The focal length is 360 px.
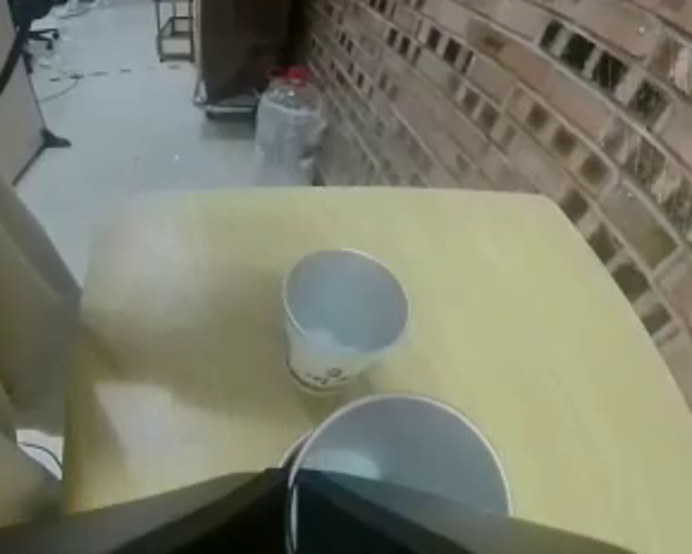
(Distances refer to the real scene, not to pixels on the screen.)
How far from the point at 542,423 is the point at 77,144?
207.9cm

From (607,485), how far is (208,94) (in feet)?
6.21

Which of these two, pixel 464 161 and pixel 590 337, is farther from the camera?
pixel 464 161

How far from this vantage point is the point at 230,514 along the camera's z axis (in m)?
0.07

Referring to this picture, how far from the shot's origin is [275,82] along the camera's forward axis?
127.5cm

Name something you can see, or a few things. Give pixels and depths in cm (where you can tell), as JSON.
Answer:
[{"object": "held cup", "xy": [406, 442]}, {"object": "free cup", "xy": [342, 311], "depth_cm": 24.5}]

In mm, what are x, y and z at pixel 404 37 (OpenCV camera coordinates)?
(161, -603, 827)

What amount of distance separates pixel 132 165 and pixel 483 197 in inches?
61.09

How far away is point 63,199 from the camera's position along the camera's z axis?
1.23 metres

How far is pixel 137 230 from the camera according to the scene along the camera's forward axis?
1.001 feet

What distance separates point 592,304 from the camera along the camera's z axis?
398 millimetres

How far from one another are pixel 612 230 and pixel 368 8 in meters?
0.95

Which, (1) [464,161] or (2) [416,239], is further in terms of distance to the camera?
(1) [464,161]

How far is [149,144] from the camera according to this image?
1552 mm

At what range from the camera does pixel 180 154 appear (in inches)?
60.74

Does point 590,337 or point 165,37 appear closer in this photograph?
point 590,337

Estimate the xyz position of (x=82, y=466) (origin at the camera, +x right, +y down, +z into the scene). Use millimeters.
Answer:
(-167, 123, 177)

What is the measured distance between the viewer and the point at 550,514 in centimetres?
23.4
